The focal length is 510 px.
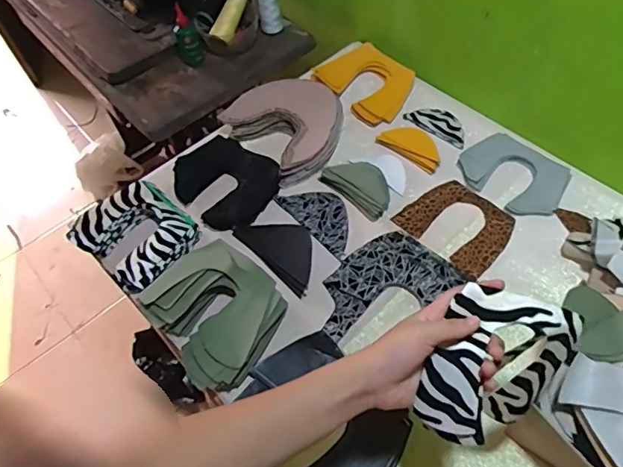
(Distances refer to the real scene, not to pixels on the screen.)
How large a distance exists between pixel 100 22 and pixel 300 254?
698 mm

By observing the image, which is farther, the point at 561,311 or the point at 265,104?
the point at 265,104

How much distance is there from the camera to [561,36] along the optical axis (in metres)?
0.649

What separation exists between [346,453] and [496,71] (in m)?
0.585

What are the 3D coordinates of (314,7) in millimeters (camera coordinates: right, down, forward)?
(6, -462, 1021)

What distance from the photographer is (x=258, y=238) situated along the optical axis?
2.479 ft

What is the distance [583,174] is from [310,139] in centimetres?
41.0

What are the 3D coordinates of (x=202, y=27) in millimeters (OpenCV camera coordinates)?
(-207, -391, 960)

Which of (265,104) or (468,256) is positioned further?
(265,104)

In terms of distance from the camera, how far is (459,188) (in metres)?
0.760

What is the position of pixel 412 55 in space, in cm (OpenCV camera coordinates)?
(17.9, -31.3, 88.1)

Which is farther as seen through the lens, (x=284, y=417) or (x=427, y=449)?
(x=427, y=449)

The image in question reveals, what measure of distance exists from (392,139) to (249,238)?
11.02 inches

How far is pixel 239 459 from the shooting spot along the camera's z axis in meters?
0.407

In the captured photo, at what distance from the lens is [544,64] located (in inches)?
27.39

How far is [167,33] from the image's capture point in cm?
102.7

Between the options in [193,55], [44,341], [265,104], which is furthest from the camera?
[44,341]

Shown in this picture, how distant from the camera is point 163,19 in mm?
1033

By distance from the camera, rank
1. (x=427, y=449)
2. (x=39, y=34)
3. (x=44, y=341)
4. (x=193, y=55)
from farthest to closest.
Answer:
1. (x=44, y=341)
2. (x=39, y=34)
3. (x=193, y=55)
4. (x=427, y=449)

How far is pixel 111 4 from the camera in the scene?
1.107 m

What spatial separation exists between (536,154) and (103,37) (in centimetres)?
85.7

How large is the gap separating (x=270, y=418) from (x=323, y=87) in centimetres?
59.8

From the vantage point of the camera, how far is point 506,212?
28.56 inches
